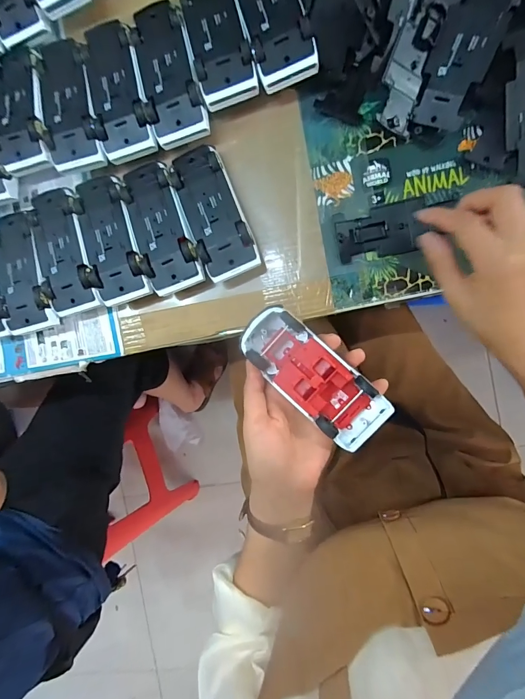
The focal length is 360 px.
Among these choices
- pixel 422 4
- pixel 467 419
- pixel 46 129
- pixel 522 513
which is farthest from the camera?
pixel 467 419

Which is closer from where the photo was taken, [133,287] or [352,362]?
[352,362]

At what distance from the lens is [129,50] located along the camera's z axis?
33.2 cm

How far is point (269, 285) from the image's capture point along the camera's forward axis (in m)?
0.369

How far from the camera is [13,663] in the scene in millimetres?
501

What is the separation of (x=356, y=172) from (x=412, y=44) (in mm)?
105

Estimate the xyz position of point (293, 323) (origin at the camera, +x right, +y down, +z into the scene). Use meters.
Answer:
(0.025, -0.021, 0.285)

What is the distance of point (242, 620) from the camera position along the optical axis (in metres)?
0.321

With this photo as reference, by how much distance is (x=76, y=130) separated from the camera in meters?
0.341

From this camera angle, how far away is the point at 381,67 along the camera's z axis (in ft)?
1.022

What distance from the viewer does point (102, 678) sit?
1382 mm

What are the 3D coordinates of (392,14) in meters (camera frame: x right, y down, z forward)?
(0.109, -0.282, 0.301)

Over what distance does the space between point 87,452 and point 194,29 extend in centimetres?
61.7

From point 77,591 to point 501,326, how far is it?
70.5cm

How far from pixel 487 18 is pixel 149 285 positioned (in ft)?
1.205

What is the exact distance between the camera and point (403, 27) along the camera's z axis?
0.302m

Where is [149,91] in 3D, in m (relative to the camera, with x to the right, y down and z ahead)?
(-0.104, -0.239, 0.330)

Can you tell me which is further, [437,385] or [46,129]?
[437,385]

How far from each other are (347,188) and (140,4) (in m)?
0.257

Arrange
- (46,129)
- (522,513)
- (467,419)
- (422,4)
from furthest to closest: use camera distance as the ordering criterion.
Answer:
(467,419) → (46,129) → (422,4) → (522,513)

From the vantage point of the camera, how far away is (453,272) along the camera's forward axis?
0.283 metres

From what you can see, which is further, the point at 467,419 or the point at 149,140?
the point at 467,419

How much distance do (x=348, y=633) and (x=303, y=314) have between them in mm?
259
